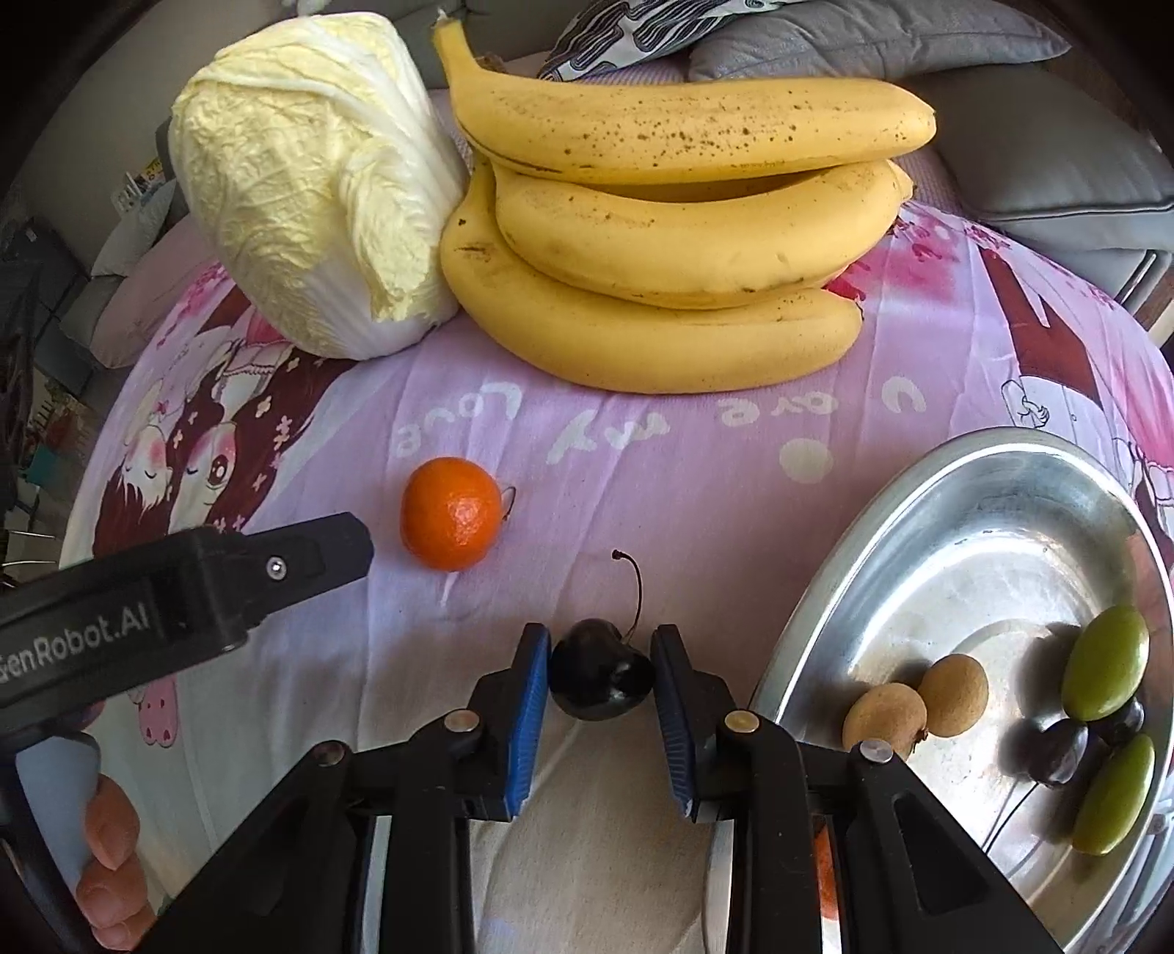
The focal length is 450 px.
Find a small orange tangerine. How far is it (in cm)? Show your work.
Position in the image: (452, 512)
Endpoints: (427, 568), (472, 462)
Size in the image = √((472 − 427)² + (568 − 462)²) = 115 px
Actual size ≈ 3.7 cm
Depth = focal length × actual size / size in the image = 450 × 3.7 / 115 = 14.5 cm
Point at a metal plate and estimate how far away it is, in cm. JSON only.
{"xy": [954, 558], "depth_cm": 12.0}
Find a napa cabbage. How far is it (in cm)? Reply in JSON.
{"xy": [309, 184], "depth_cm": 8.7}
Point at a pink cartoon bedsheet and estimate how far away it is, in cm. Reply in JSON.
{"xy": [661, 470], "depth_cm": 15.3}
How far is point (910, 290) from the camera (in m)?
0.165
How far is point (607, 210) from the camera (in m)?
0.119
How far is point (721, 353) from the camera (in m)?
0.147
